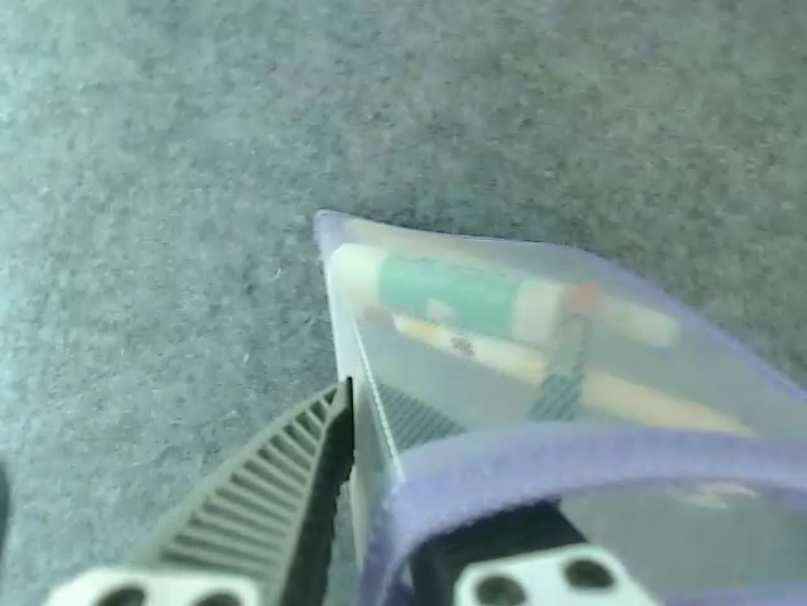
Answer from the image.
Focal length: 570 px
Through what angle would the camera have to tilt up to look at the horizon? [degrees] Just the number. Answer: 76
